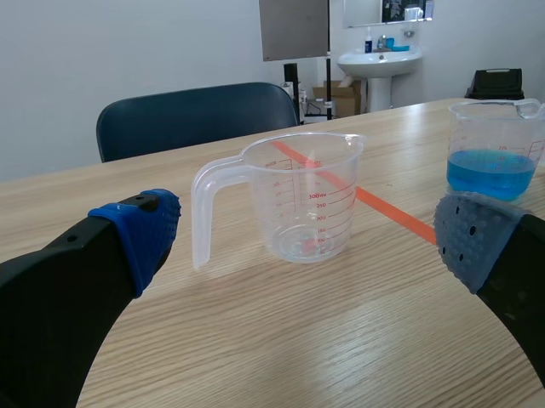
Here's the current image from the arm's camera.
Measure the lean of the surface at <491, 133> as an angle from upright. 5°
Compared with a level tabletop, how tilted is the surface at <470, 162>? 90°
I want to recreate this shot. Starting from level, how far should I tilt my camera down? 27°
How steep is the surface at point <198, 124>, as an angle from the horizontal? 61°
